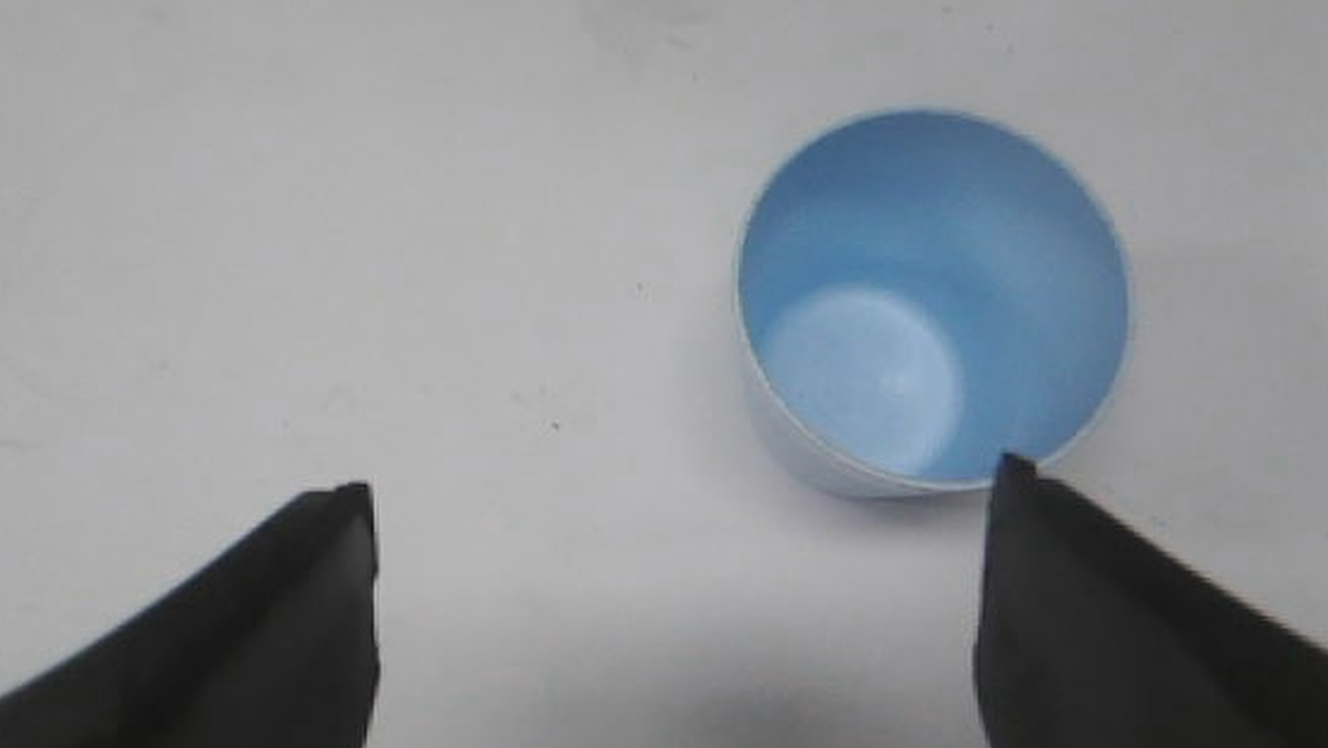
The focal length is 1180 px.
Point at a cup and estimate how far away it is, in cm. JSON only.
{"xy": [938, 286], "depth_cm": 28.6}
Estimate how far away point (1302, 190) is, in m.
0.310
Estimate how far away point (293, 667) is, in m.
0.095
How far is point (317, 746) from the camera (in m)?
0.101
